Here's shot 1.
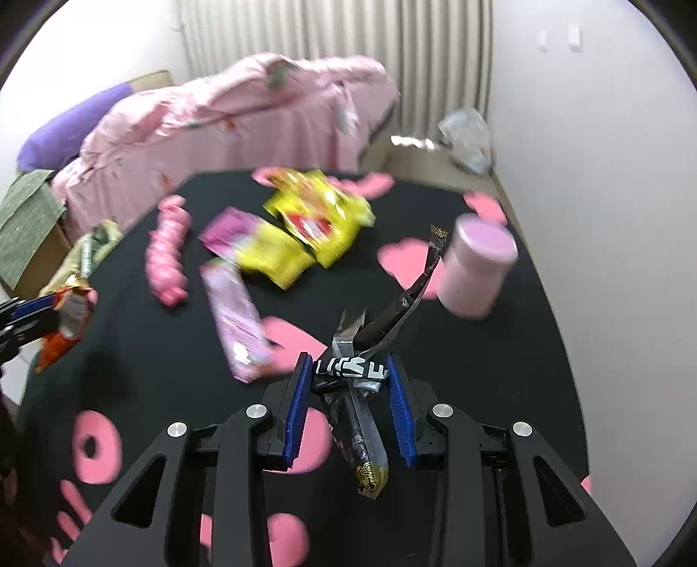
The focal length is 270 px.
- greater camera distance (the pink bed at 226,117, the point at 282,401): the pink bed at 226,117
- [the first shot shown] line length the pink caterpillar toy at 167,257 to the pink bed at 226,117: 436 mm
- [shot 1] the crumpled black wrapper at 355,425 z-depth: 100 mm
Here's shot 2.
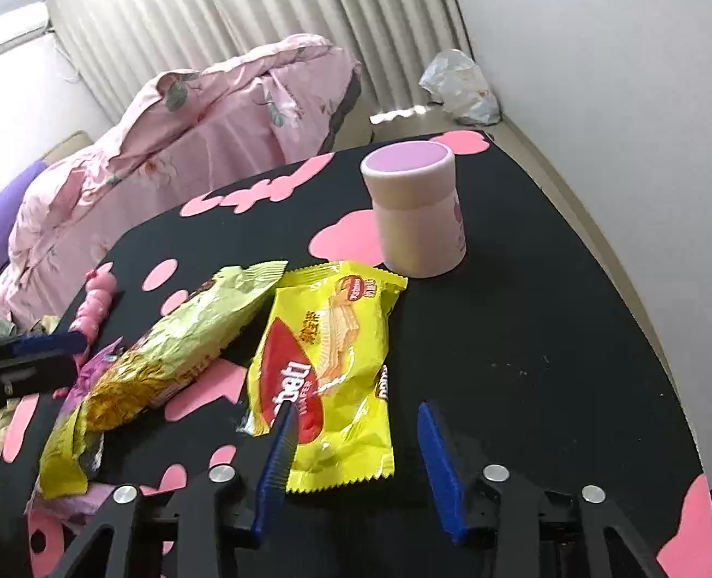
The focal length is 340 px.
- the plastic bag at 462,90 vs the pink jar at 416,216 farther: the plastic bag
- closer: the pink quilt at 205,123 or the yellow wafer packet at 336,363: the yellow wafer packet
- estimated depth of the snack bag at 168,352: 165 mm
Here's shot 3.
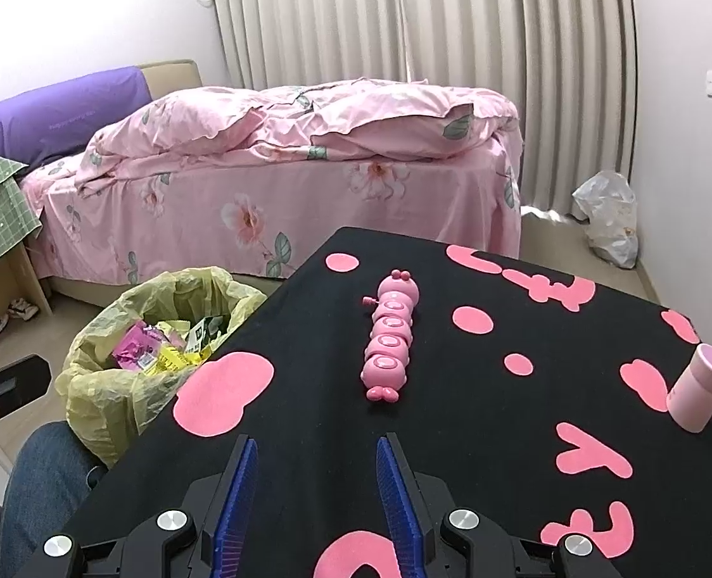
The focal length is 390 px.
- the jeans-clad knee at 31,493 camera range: 221 mm
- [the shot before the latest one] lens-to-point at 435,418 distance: 98 mm
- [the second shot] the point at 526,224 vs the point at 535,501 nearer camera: the point at 535,501
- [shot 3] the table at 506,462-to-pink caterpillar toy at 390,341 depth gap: 63 mm
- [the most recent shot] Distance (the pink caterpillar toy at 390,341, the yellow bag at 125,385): 228 mm
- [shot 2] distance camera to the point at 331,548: 97 mm
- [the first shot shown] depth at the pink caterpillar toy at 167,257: 215 mm
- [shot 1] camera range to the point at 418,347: 190 mm
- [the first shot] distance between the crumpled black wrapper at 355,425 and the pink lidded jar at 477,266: 139 mm
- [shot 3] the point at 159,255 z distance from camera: 998 mm
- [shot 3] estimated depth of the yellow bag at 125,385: 290 mm
